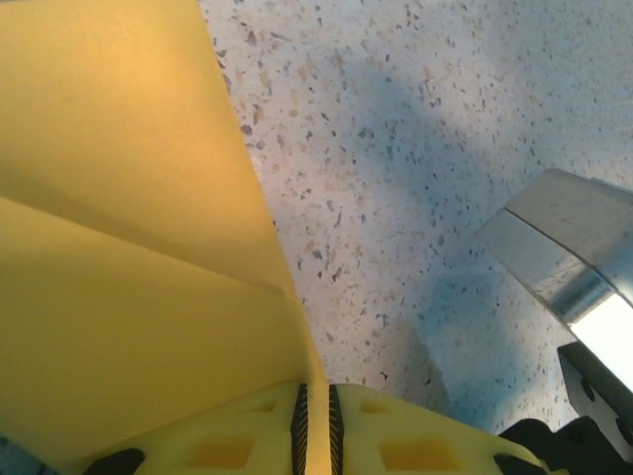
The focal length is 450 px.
Any idea how far the paper at <96, 289> is from the spot at pixel <568, 66>?
Answer: About 25.0 centimeters apart.
Give me the depth of the paper at <96, 289>.
Answer: It's 6.7 centimeters away.
So how far away from us is the spot at pixel <393, 290> in this picture?
Answer: 12.6 centimeters, roughly.
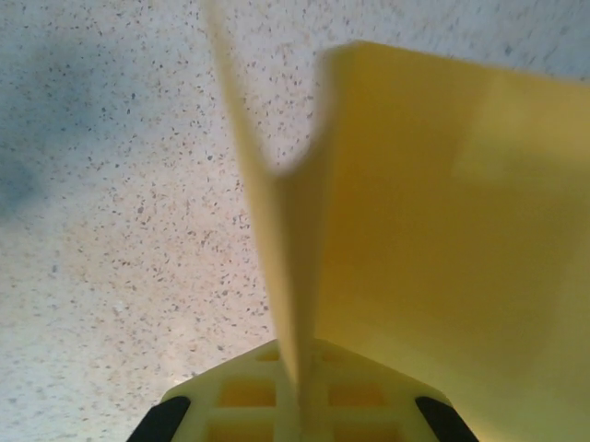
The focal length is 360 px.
Any idea how far the spot at pixel <222, 163> is from the folded paper plane at <442, 230>?
Answer: About 14.3 centimeters apart.
Give me the depth of the folded paper plane at <442, 230>.
Answer: It's 20.6 centimeters away.
So how far away from us is the spot at pixel <256, 34> in this picture?
Answer: 23.9 centimeters, roughly.
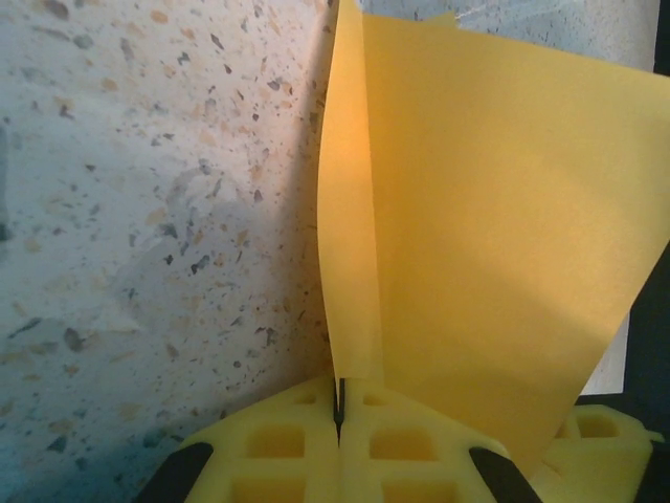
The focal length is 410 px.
Any idea how far the paper at <492, 232> is from the spot at pixel <222, 357>?
Answer: About 6.7 centimeters apart.
Give me the depth of the paper at <492, 232>.
Answer: It's 9.8 centimeters away.
So how far away from us is the spot at pixel <222, 357> in this picture?
Answer: 7.7 centimeters, roughly.
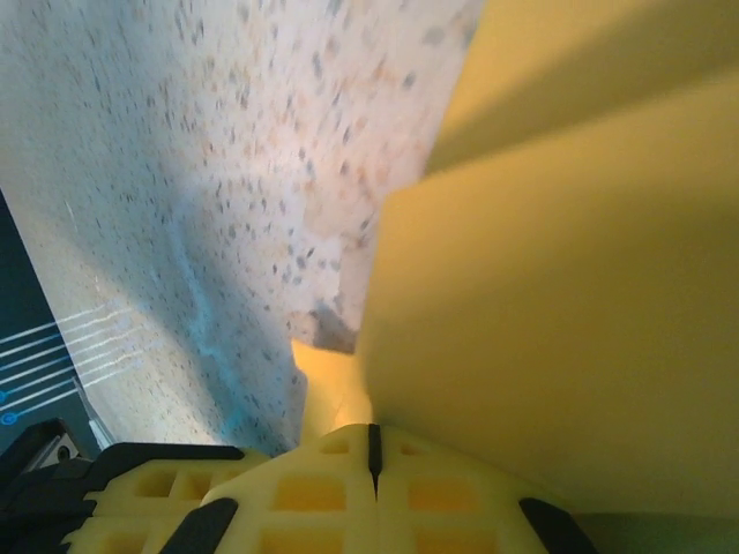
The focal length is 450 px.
Any idea how far the spot at pixel <137, 521> is from the table at <231, 139>?
Answer: About 9.3 centimeters apart.
Give me the depth of the spot at pixel <131, 214>.
Answer: It's 17.3 centimeters away.
So how far away from us is the table at <231, 139> in this picture?
Answer: 9.9 centimeters, roughly.
